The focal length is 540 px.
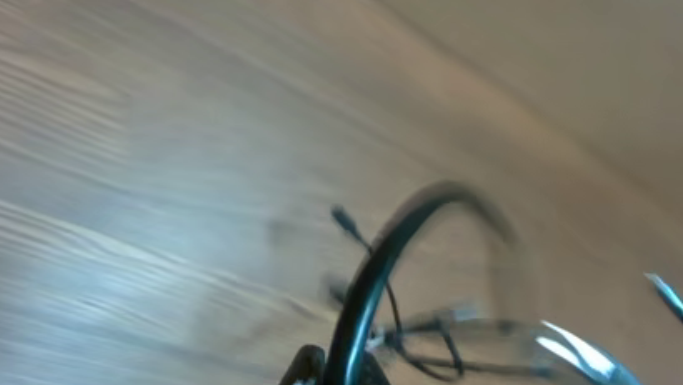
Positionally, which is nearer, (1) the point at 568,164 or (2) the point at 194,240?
(2) the point at 194,240

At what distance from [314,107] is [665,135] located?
1.797 ft

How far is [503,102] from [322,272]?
0.390 meters

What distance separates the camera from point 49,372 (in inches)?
16.46

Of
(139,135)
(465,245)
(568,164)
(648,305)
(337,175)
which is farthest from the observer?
(648,305)

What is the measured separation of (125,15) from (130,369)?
0.312 metres

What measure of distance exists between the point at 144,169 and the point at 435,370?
39.1 centimetres

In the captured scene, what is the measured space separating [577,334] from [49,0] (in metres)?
0.766

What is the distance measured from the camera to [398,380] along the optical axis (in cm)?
59.7

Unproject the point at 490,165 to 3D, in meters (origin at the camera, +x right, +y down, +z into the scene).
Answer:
(0.203, -0.036, 0.735)

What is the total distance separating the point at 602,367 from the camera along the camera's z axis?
0.798 meters

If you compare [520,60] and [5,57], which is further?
[520,60]

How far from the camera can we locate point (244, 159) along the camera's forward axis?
21.09 inches

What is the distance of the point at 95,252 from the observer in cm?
44.9

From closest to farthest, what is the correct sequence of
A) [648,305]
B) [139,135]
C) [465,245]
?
[139,135]
[465,245]
[648,305]

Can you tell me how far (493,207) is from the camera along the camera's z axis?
72.5 cm

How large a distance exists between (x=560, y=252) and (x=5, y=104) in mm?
705

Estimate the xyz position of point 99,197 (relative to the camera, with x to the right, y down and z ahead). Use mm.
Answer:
(-205, 4, 457)

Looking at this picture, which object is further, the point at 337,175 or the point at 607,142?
the point at 607,142

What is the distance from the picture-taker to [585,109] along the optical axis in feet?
2.567

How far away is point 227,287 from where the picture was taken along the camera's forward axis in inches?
19.94

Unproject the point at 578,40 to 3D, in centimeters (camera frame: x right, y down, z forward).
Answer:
(29.0, -18.5, 65.4)

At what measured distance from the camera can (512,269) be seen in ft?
2.378
